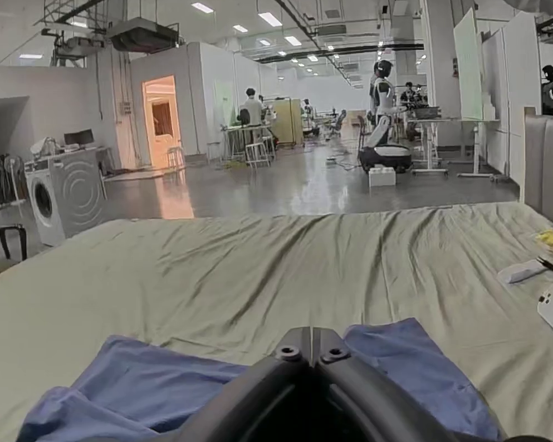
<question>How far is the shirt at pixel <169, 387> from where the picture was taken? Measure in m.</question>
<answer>~0.451 m.</answer>
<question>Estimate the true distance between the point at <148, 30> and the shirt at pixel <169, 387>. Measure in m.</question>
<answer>~7.493 m.</answer>
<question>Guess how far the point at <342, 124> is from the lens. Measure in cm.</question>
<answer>~712.2 cm.</answer>
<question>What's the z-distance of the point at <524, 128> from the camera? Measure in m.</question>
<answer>~0.889 m.</answer>
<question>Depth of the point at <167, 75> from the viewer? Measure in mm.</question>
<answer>~6969 mm.</answer>
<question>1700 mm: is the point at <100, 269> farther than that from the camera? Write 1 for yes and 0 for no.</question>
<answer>0</answer>
